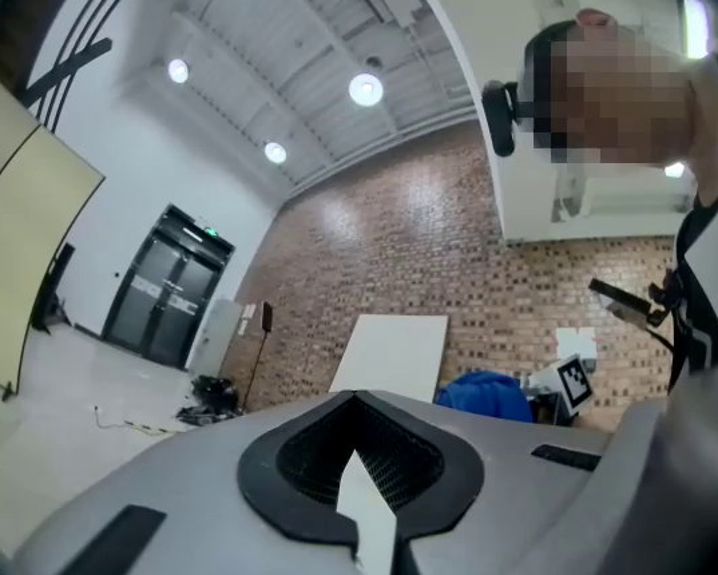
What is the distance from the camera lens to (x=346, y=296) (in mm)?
2406

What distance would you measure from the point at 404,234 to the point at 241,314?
11.439 feet

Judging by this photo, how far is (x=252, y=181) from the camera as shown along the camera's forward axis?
4.797 meters

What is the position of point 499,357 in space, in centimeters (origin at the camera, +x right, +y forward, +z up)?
(102.6, 127.8, -50.6)

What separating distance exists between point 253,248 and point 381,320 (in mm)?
4405

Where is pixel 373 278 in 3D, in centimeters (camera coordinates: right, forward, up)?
(16.9, 231.0, 10.0)

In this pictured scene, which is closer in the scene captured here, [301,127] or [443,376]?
[443,376]

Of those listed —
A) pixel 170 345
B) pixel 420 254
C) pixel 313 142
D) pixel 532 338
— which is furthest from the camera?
pixel 313 142

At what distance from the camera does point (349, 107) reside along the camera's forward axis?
3.533 m

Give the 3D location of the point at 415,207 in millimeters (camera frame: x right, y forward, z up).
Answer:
(730, 2502, 1031)

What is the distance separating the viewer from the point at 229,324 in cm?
360.5

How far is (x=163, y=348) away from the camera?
3.179 m

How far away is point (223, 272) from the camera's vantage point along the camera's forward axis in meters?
4.299

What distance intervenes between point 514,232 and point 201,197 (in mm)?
5775

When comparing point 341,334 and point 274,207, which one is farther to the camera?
point 274,207

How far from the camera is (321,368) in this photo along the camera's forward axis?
2093 millimetres

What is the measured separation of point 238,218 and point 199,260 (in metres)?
1.434

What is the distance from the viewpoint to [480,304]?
5.053ft

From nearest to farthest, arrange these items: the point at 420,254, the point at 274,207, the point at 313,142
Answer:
the point at 420,254 → the point at 313,142 → the point at 274,207

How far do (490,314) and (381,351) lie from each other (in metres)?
0.947

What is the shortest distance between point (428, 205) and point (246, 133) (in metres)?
5.307

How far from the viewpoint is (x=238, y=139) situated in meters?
4.241

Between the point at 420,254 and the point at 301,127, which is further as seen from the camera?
the point at 301,127
